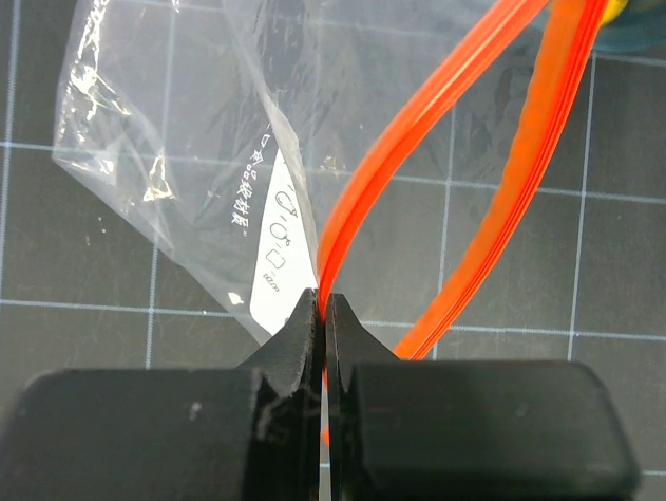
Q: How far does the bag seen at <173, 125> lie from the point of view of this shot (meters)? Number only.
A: 0.291
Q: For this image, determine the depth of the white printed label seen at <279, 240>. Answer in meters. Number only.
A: 0.299
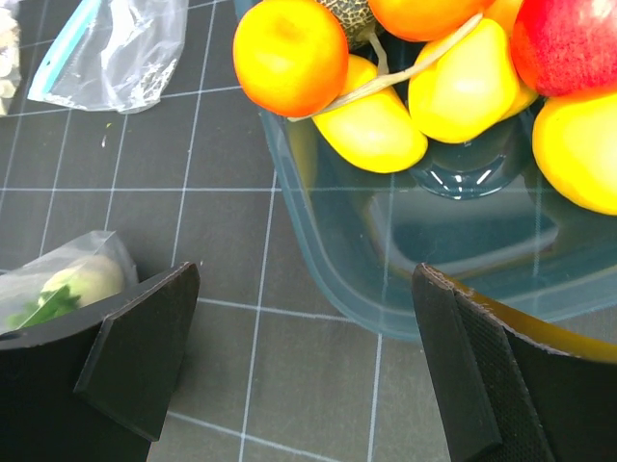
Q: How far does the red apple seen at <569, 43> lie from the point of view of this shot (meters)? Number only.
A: 0.186
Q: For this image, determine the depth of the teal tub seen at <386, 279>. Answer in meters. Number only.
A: 0.295
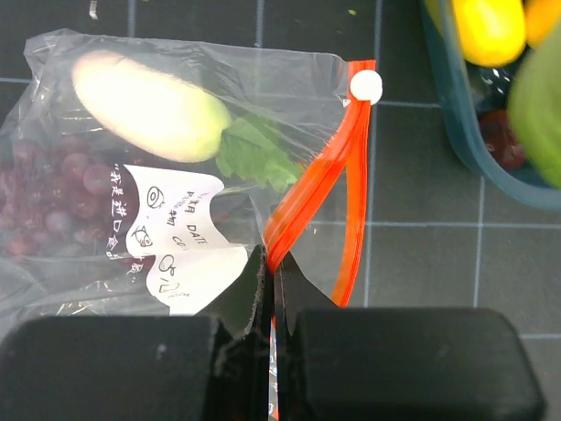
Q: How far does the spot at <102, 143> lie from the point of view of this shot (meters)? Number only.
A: 0.285
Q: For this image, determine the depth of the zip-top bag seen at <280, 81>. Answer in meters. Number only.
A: 0.300
